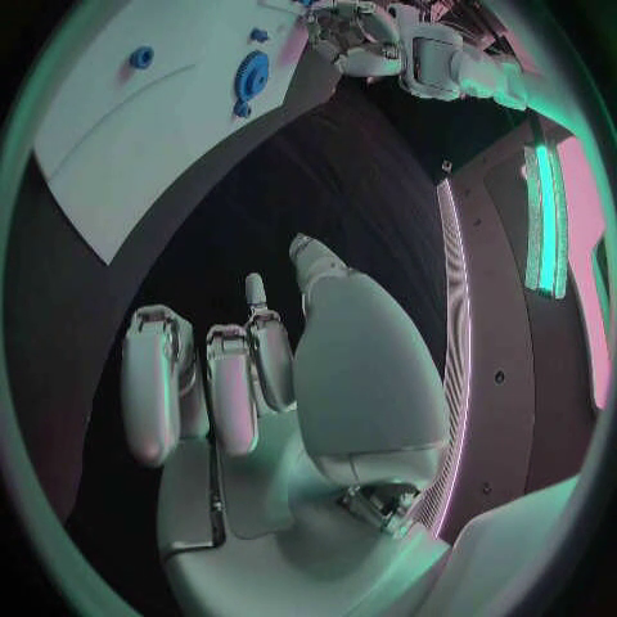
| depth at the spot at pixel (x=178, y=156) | 5 in |
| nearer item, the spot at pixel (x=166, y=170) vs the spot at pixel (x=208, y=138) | The spot at pixel (x=166, y=170) |
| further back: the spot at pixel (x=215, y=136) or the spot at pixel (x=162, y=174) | The spot at pixel (x=215, y=136) |
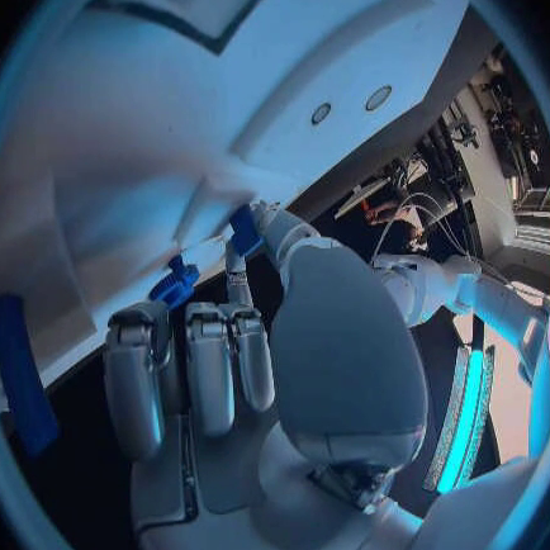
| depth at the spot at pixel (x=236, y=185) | 4 in |
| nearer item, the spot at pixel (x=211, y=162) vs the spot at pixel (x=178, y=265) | The spot at pixel (x=211, y=162) |
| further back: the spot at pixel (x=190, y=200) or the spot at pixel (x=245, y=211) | The spot at pixel (x=245, y=211) |
